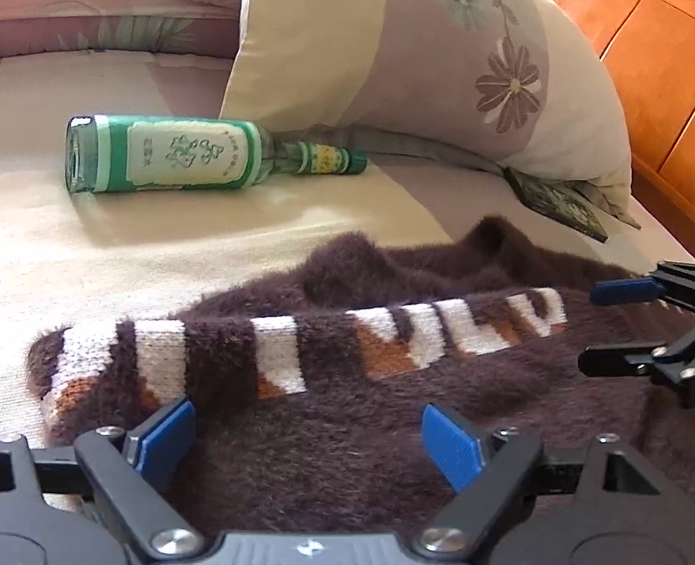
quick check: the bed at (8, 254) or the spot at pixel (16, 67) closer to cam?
the bed at (8, 254)
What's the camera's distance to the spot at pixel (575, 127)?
approx. 50.7 centimeters
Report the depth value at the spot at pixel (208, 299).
approx. 19.8 centimeters
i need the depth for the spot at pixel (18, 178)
approx. 22.8 centimeters
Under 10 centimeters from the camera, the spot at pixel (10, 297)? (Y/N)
N
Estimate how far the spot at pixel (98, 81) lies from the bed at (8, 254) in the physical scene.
approx. 26.9 centimeters
